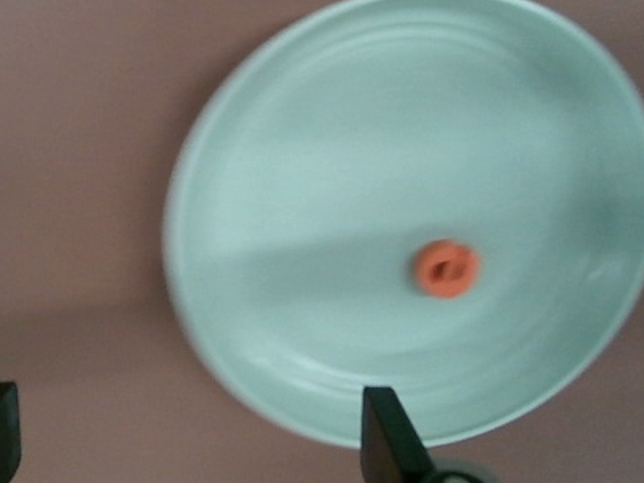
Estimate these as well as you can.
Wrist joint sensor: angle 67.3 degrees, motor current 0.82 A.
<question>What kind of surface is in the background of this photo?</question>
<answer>A plain brownish surface</answer>
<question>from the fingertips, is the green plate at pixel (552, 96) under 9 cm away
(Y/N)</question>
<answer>N</answer>
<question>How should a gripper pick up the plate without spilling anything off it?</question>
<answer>Grip it gently by the rim and keep it level while lifting.</answer>
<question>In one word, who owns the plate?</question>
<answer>Unknown</answer>
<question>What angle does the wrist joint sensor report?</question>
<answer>The wrist joint sensor reports an angle of 67.3 degrees.</answer>
